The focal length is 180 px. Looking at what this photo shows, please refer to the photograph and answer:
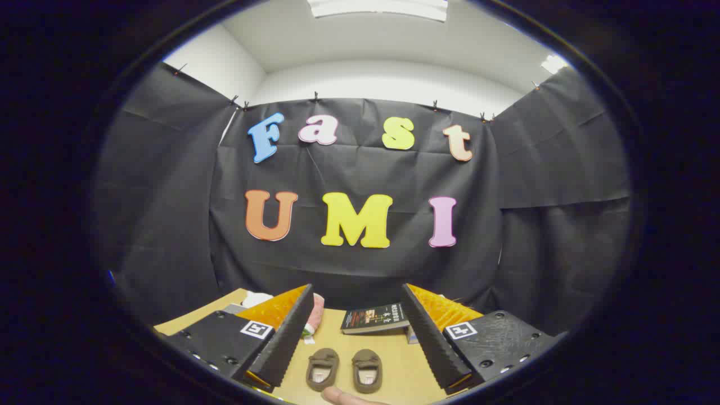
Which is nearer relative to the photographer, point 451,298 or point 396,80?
point 451,298

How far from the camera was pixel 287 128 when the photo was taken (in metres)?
0.952

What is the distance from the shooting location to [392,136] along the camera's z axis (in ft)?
3.120

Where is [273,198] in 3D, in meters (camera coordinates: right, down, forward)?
(-0.514, -0.045, 0.918)

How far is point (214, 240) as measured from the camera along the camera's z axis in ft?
2.727

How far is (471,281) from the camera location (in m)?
0.845

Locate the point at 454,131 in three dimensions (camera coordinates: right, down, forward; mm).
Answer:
(554, -526, 935)

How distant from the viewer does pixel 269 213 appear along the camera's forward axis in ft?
2.986

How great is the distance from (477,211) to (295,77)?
6.145ft

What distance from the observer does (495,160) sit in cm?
88.6

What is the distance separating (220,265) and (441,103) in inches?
77.97

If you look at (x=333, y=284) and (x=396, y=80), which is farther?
(x=396, y=80)

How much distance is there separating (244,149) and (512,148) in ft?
5.503

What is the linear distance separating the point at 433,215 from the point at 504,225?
489mm

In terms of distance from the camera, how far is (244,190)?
2.999ft

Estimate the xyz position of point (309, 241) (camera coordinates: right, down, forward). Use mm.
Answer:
(-294, 211, 901)

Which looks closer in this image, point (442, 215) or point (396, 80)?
point (442, 215)

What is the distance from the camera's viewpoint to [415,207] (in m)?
0.921

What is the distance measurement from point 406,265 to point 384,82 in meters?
1.453

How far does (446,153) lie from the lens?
3.080 ft

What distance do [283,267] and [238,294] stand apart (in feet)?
1.156
